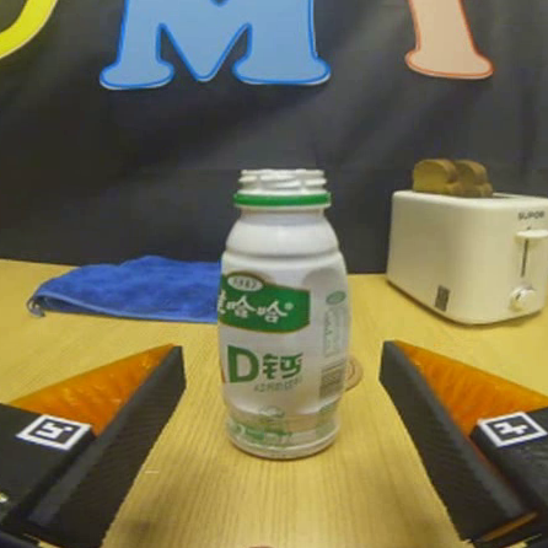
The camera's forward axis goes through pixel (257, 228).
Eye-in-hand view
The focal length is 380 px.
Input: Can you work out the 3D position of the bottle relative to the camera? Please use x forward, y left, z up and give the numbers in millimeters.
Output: 153, -10, -20
